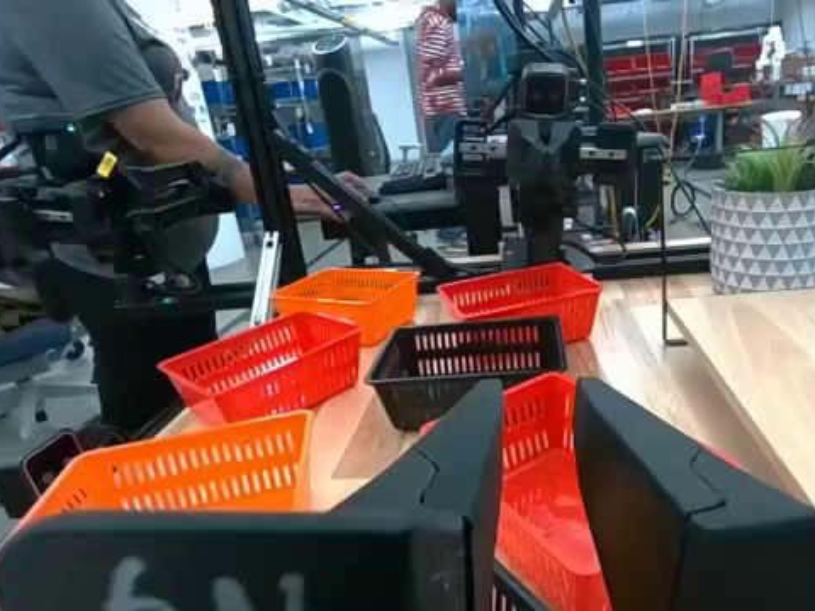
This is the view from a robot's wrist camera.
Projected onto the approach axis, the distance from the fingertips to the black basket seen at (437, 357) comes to 401 millimeters.
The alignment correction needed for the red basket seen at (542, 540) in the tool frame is 13 millimeters to the right and 128 millimeters down.
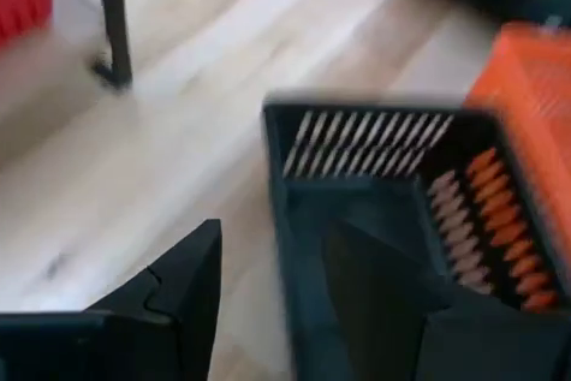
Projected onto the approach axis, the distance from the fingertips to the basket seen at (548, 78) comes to 128 millimeters.
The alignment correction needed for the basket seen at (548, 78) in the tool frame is 168 millimeters to the right and 29 millimeters up.
